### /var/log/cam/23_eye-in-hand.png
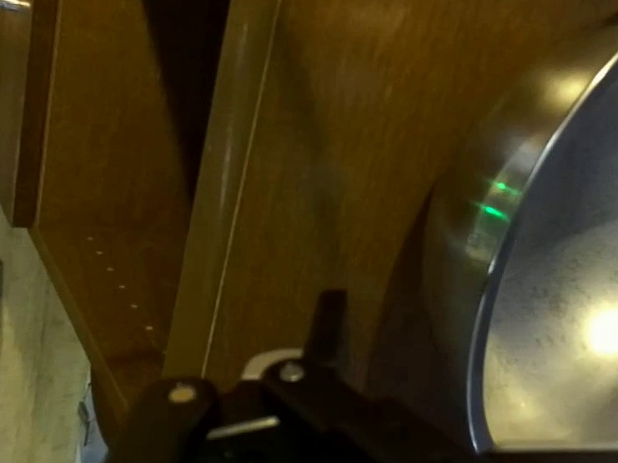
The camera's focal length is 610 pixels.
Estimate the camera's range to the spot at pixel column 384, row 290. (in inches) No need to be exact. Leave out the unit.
9
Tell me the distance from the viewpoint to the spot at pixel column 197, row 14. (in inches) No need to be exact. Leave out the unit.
22
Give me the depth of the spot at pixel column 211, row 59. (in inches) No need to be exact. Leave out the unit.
23
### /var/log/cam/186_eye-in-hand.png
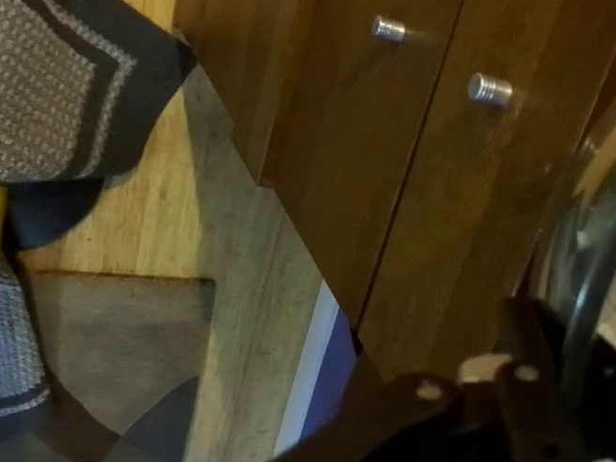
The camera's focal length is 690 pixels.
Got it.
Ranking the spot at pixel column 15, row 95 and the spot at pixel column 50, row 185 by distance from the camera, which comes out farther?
spot at pixel column 50, row 185
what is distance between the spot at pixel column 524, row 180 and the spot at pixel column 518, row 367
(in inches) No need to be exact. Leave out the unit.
7
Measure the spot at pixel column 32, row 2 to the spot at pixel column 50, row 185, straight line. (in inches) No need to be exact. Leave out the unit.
12
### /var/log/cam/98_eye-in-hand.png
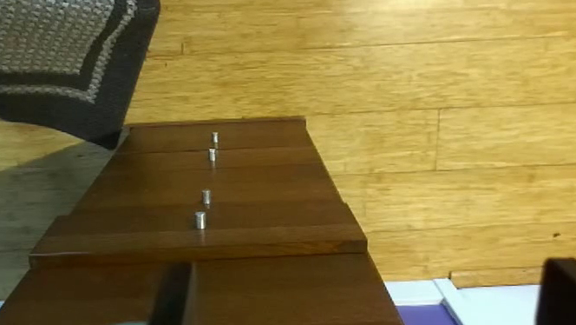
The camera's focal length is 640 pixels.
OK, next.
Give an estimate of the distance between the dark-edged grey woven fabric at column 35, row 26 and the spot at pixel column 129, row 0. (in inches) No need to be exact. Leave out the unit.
7
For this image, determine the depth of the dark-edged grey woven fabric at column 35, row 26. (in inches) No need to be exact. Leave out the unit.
43
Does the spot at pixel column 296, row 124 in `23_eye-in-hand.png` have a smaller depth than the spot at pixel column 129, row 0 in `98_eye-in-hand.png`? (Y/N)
Y
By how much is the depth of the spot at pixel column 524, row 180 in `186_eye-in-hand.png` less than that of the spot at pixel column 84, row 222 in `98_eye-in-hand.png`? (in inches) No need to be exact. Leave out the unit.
19
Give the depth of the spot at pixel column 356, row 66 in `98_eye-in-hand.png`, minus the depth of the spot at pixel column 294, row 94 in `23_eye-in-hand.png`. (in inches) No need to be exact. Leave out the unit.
46
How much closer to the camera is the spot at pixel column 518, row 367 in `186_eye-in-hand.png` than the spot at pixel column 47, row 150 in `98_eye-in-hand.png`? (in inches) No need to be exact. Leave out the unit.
47
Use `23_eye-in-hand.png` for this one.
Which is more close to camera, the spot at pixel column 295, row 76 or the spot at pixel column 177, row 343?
spot at pixel column 295, row 76
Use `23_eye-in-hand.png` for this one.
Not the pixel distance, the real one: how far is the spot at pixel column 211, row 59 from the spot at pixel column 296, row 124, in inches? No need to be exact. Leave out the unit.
16
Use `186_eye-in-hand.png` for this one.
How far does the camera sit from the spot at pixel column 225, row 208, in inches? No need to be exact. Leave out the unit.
56
